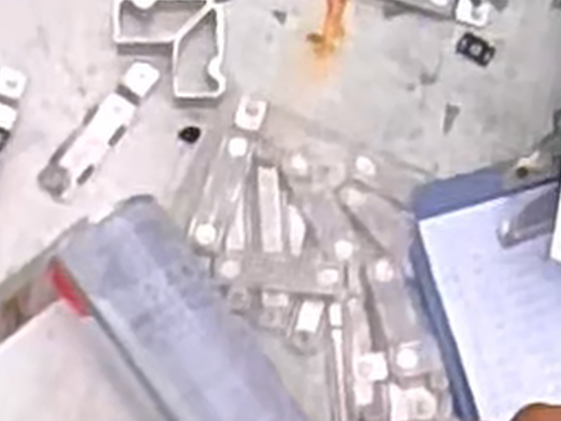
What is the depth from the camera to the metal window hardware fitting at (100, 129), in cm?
75.2
